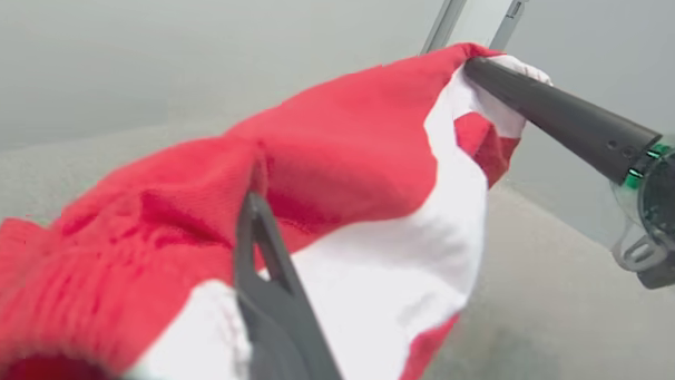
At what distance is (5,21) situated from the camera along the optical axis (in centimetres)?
56.0

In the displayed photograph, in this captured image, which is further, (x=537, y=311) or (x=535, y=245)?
(x=535, y=245)

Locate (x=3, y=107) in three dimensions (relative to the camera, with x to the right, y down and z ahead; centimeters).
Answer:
(-41.7, -10.3, 62.0)

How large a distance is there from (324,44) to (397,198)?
0.924 meters

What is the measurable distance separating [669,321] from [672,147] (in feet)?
1.053

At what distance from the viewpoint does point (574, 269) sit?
50.1 cm

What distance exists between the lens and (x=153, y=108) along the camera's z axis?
0.800 metres

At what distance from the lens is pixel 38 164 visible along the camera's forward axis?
1.078 feet

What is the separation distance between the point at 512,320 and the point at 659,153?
0.194 meters

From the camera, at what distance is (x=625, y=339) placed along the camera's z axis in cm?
44.3

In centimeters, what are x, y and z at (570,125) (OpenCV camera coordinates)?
(9.8, -2.8, 25.2)

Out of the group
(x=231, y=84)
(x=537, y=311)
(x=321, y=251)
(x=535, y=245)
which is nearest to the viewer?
(x=321, y=251)

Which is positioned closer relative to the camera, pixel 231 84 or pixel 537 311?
pixel 537 311

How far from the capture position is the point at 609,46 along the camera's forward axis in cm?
96.0

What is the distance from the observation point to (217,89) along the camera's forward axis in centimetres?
87.4

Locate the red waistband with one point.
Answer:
[195,357]

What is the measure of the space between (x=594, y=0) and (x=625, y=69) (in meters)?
0.124

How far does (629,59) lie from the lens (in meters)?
0.944
